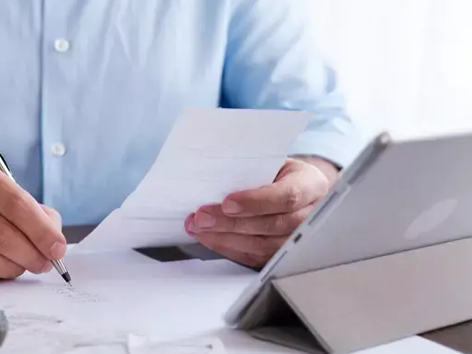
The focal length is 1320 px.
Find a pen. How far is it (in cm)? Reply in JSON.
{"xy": [5, 170], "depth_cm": 98.9}
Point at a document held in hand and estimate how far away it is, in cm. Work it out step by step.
Position in the image: (199, 173)
Edge pixels: (80, 248), (296, 111)
Span in the image = √((296 − 80)² + (248 − 111)²) = 256 px
Real span ≈ 18.4 cm
Depth = focal length × real span / span in the image = 1320 × 18.4 / 256 = 94.9 cm
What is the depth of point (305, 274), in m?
0.822
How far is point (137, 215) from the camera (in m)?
0.969
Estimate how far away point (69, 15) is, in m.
1.231
